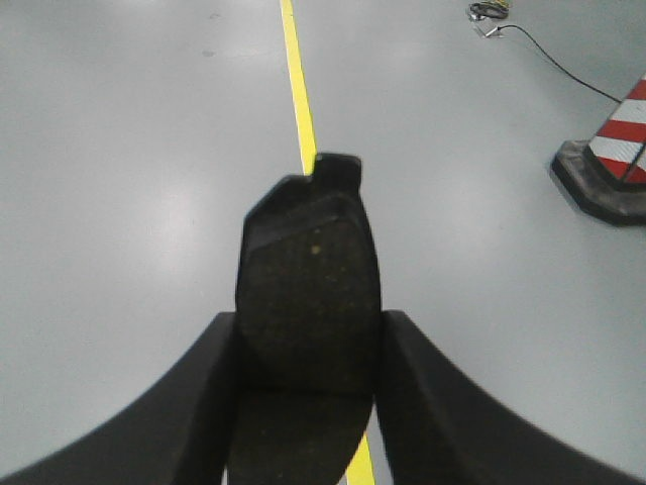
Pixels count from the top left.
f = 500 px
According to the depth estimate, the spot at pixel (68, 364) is 3.7ft from the camera.
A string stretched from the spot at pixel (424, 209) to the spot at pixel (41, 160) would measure 4.0ft.
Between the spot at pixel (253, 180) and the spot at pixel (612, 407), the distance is 3.7ft.
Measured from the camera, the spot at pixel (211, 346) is 0.4ft away.
